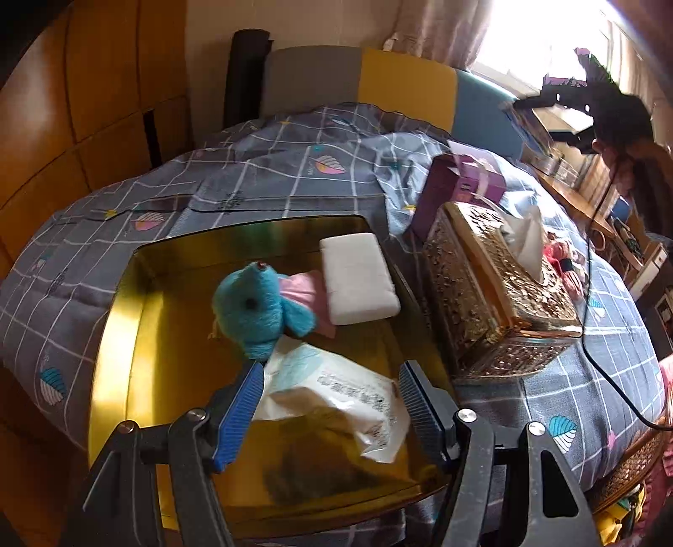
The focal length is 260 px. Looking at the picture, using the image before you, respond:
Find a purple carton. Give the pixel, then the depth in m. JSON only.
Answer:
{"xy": [459, 189], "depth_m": 0.268}

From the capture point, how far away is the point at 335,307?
0.218m

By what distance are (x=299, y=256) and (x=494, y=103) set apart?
1.082 meters

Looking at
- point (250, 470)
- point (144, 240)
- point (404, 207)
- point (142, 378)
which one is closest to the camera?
point (250, 470)

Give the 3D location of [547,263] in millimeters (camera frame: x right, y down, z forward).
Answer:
(216, -30, 188)

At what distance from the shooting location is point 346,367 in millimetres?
188

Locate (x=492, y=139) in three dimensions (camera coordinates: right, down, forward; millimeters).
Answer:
(669, -636, 772)

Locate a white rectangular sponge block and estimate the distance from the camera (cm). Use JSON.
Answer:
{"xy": [358, 284], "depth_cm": 22.8}

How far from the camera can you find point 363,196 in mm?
389

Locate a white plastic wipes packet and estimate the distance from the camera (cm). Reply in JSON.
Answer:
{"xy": [337, 391], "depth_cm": 16.1}

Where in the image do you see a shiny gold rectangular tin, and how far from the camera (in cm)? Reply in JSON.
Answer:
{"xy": [126, 337], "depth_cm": 20.2}

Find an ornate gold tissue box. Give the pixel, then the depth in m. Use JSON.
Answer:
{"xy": [484, 295], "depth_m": 0.171}

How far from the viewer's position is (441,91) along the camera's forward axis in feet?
2.285

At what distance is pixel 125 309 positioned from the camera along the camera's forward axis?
0.207 meters

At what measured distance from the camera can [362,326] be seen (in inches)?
10.08

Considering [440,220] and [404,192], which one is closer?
[440,220]

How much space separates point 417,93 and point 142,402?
113.0 centimetres

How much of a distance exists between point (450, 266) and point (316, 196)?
0.884 ft

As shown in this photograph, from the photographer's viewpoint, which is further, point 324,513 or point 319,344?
point 319,344

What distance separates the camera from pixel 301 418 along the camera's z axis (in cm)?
19.4

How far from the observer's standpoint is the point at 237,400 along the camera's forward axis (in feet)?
0.280

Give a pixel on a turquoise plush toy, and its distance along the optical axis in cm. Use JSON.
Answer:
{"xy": [257, 309], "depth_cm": 20.0}

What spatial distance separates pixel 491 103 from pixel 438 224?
975 millimetres
